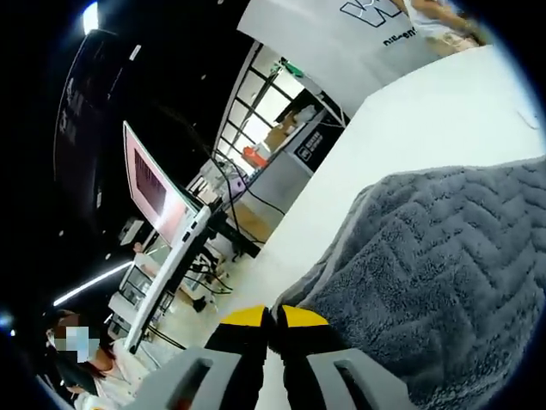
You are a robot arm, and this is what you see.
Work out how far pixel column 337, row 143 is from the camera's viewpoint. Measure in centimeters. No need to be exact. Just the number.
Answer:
46
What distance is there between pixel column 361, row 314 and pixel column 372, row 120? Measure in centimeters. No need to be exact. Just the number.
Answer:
45
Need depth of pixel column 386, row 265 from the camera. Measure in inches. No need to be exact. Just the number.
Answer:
3
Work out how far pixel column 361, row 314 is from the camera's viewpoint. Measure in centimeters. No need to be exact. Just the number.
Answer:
8
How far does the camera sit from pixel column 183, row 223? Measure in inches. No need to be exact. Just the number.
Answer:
12
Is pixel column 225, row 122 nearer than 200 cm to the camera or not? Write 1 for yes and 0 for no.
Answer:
0
